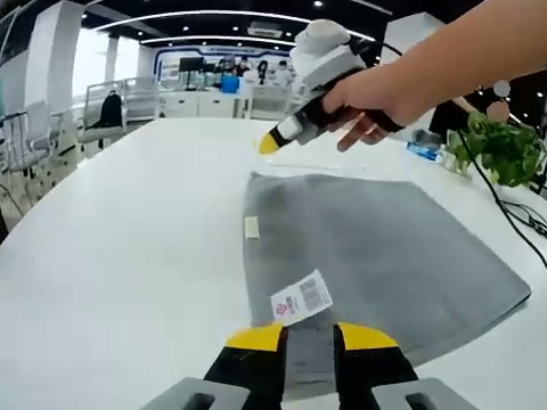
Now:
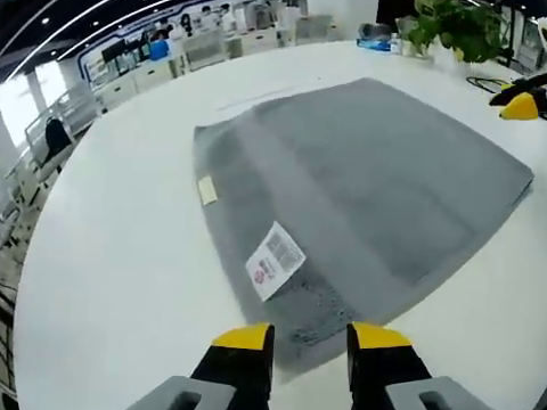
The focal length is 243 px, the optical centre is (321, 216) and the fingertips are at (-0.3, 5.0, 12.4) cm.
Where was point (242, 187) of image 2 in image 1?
[281, 236]
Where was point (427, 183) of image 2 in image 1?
[437, 280]
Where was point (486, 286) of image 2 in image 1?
[467, 371]
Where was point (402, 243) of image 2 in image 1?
[404, 319]
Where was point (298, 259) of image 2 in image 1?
[324, 303]
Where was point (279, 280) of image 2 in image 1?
[300, 316]
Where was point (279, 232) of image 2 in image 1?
[316, 279]
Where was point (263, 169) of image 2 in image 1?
[304, 229]
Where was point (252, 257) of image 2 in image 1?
[279, 293]
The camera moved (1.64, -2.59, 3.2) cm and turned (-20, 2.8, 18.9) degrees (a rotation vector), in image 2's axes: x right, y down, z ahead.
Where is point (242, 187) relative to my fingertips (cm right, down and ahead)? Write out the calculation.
In image 1: (281, 236)
Lens distortion: too large to triangulate
Depth by eye ≈ 23.3 cm
Right of the camera ≈ -7.9 cm
Down from the camera ≈ -2.9 cm
Offset = (right, down, depth) - fingertips = (-7.9, -2.9, 23.3) - (-0.3, 5.0, 12.4) = (-7.6, -7.9, 10.9) cm
Between the fingers? no
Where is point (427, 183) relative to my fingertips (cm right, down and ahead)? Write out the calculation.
In image 1: (437, 280)
Lens distortion: too large to triangulate
Depth by eye ≈ 22.8 cm
Right of the camera ≈ 10.9 cm
Down from the camera ≈ -3.3 cm
Offset = (right, down, depth) - fingertips = (10.9, -3.3, 22.8) - (-0.3, 5.0, 12.4) = (11.2, -8.3, 10.4) cm
Between the fingers? no
